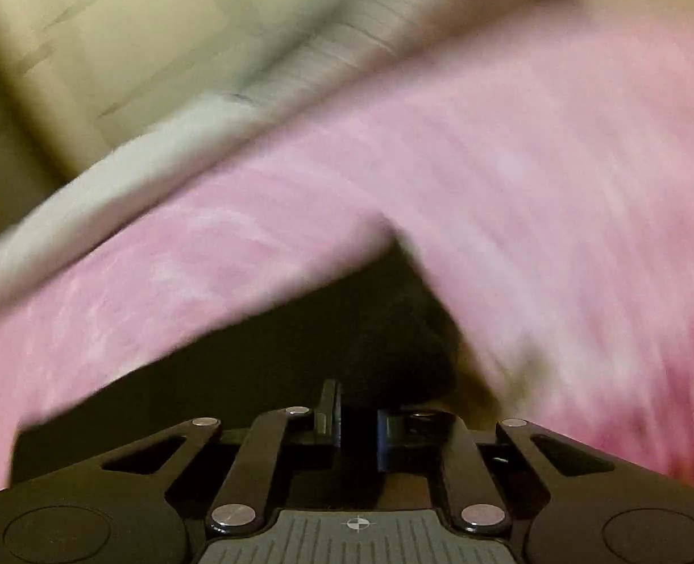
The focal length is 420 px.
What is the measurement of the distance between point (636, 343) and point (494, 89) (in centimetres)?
49.0

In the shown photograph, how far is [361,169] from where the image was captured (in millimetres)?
530

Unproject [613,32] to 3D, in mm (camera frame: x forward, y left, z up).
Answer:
(555, -482, 462)

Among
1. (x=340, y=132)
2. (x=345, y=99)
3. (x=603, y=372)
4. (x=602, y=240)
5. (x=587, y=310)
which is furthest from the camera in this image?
(x=345, y=99)

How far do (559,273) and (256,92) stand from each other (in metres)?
0.728

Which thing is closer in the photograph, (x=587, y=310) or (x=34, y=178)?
(x=587, y=310)

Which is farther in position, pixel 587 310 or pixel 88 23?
pixel 88 23

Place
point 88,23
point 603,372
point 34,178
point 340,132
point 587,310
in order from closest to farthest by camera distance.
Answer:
point 603,372 → point 587,310 → point 340,132 → point 88,23 → point 34,178

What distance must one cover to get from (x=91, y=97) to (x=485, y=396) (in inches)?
89.42

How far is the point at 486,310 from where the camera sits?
265 mm

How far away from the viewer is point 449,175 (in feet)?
1.399

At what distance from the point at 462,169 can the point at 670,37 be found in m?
0.508

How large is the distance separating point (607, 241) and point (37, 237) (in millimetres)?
1122

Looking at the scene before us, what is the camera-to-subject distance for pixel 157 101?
6.086 feet

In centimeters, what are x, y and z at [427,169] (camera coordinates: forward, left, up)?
(45.5, -9.0, 12.7)

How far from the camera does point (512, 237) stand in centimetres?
30.6

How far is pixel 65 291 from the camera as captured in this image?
761mm

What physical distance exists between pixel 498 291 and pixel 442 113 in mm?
385

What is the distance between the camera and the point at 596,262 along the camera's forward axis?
24.6 cm

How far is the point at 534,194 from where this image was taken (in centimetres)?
33.4

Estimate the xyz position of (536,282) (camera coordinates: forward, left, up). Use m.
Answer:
(0.261, -0.126, 0.000)

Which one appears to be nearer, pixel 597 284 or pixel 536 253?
pixel 597 284

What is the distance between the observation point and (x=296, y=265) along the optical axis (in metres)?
0.426
